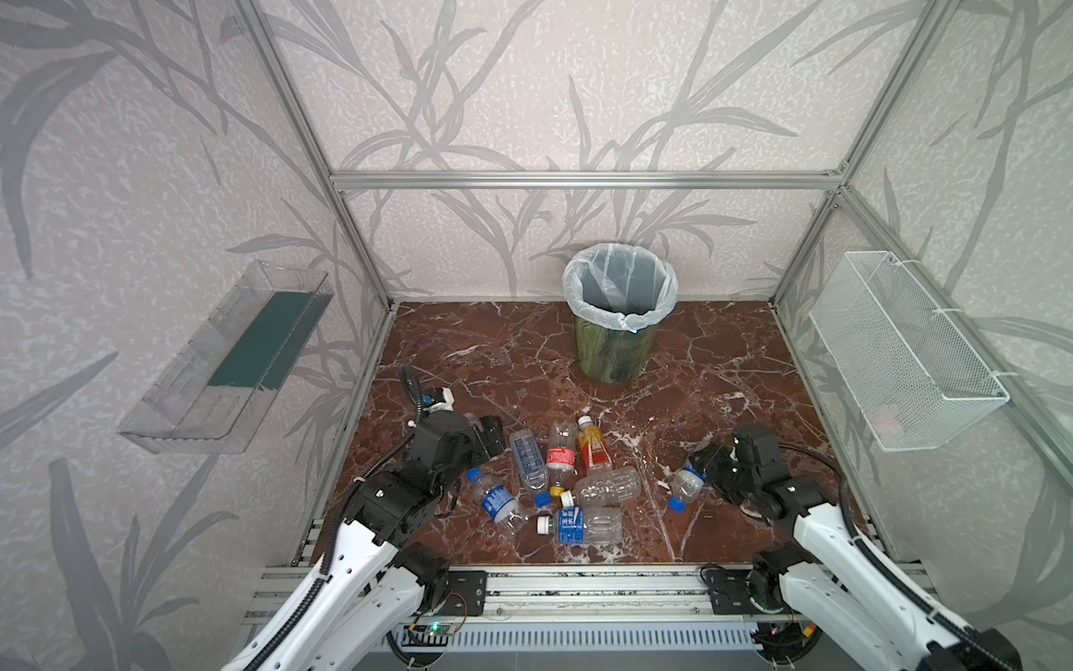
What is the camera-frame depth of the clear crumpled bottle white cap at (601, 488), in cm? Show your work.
Edges: (560, 494), (642, 481)
True size ≈ 16.8 cm
Size in pixels = √((642 − 560)² + (494 − 481)²) = 83 px
Focal length ≈ 410 px
Depth = focal length × true size / size in pixels = 410 × 16.8 / 83 = 83.0 cm
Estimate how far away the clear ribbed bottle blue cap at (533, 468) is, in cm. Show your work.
Edges: (522, 428), (544, 507)
True size ≈ 17.4 cm
Size in pixels = √((544 − 522)² + (507 − 428)²) = 82 px
Depth = focal length × true size / size in pixels = 410 × 17.4 / 82 = 87.0 cm
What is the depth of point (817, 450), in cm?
93.7
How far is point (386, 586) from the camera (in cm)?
60.8
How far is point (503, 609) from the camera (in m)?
0.738
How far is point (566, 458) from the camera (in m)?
0.869
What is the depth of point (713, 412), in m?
0.999
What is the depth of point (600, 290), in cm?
105.6
